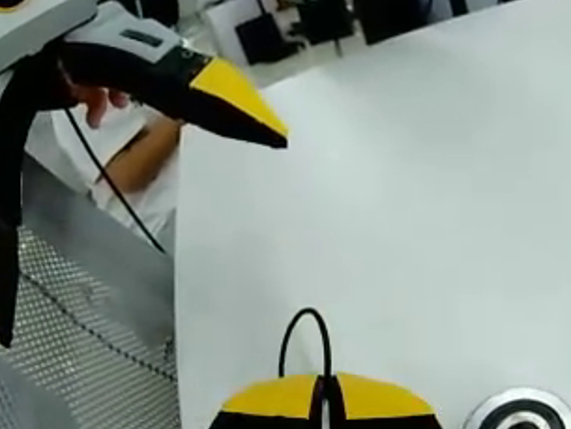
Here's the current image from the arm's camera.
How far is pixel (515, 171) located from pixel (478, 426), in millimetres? 169
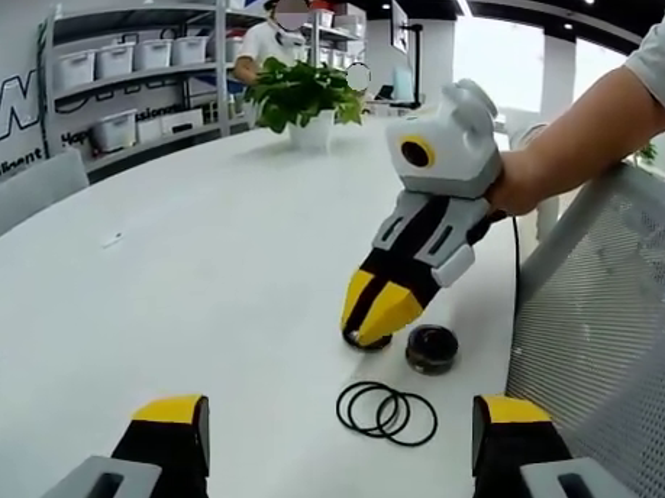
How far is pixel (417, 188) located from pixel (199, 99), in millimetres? 3010
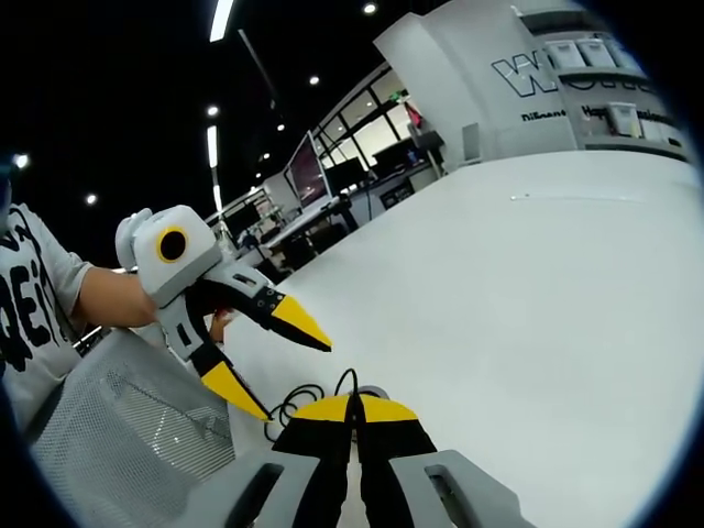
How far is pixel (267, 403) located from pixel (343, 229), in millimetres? 2089
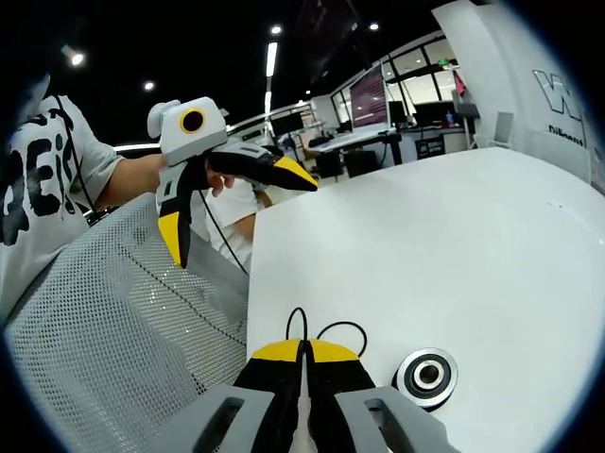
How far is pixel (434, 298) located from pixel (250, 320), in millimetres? 185
